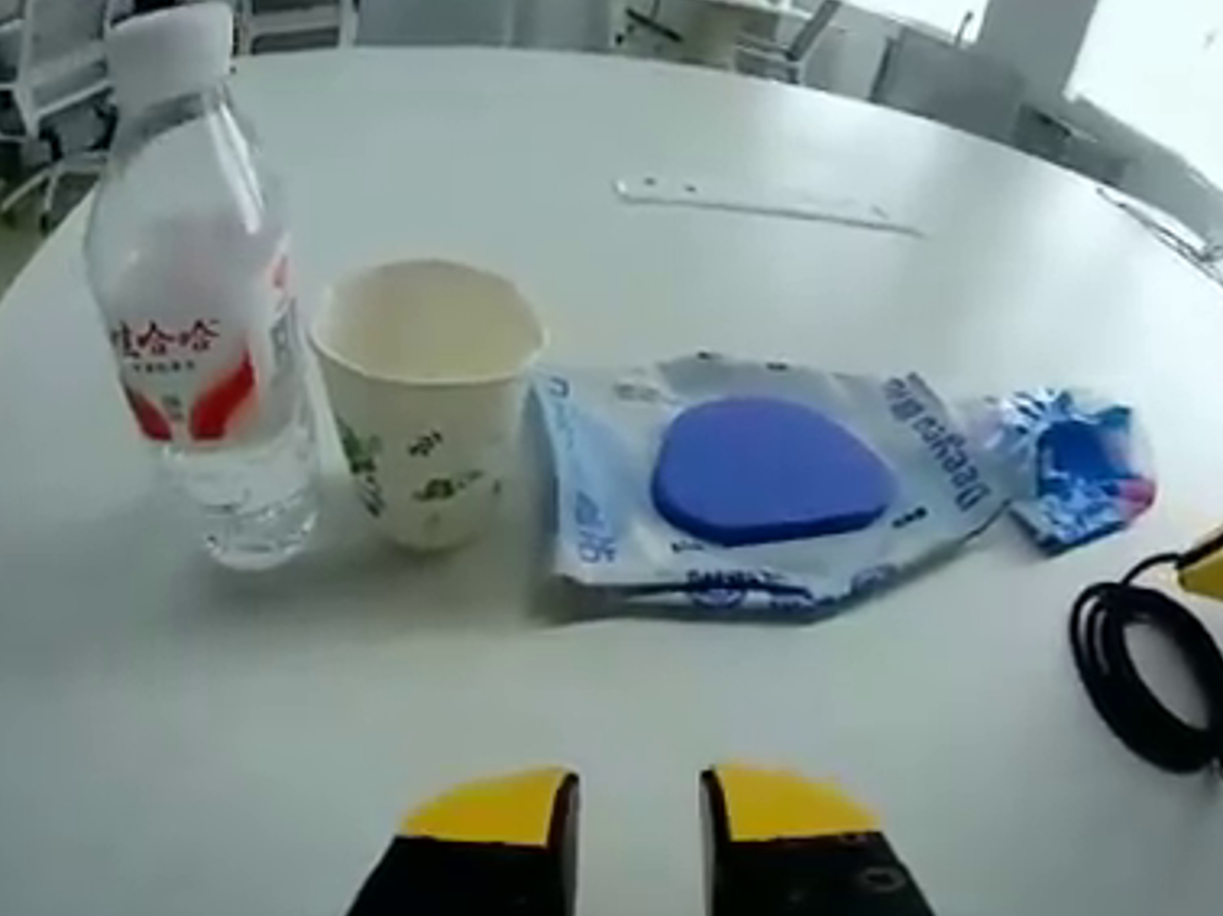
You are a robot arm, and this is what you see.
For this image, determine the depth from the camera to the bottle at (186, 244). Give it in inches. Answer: around 5.0 in
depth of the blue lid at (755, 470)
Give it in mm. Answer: around 276 mm
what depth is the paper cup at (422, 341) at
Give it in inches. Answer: around 8.7 in
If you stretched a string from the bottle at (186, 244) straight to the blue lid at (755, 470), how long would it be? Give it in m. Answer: around 0.219 m
